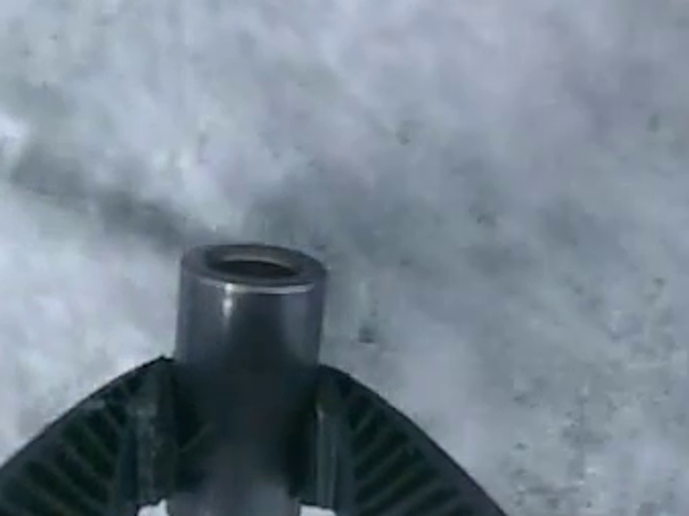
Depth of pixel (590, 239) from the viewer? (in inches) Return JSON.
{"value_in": 5.2}
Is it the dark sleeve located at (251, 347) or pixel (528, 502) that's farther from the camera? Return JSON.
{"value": "pixel (528, 502)"}
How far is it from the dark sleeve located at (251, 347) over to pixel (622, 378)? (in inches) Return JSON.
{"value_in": 2.3}
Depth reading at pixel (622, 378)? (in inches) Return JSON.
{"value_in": 5.4}
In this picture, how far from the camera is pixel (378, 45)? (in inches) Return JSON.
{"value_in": 4.7}
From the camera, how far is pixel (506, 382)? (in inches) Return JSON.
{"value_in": 5.4}
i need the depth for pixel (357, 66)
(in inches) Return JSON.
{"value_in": 4.8}
